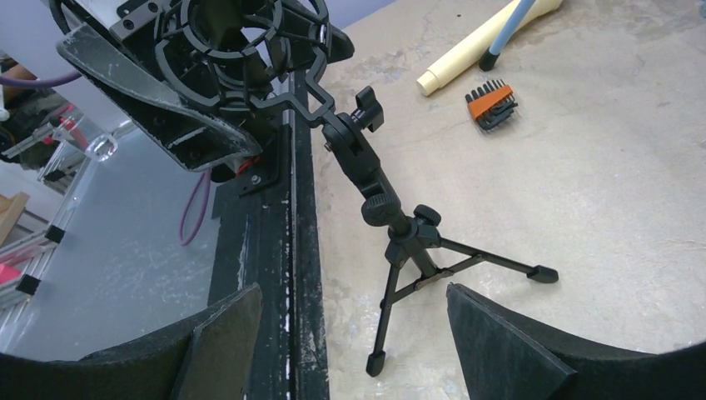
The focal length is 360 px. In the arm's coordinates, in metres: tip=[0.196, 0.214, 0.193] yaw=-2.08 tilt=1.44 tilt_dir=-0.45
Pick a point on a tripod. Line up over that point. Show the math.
Tripod: at (413, 232)
Spot straight below the gripper: (453, 390)
Error right in the picture ≈ 0.008 m, after correcting for the viewing angle (in raw pixels, the point is left of the landing spot)
Error up in the picture ≈ 0.079 m
Picture right, in the arm's axes = (cos(yaw), sin(yaw)) = (cos(-2.08), sin(-2.08)) = (-0.487, -0.873)
Picture up, in the arm's axes = (-sin(yaw), cos(yaw)) = (0.873, -0.487)
Move = error right × picture right + error up × picture up = 0.008 × (-0.487, -0.873) + 0.079 × (0.873, -0.487) = (0.065, -0.045) m
Goal = tip + move = (0.196, 0.214) + (0.065, -0.045) = (0.261, 0.169) m
Distance to move = √(0.065² + (-0.045)²) = 0.079 m
Lined up before moving (within 0.02 m)? 0.079 ≥ 0.02, so no
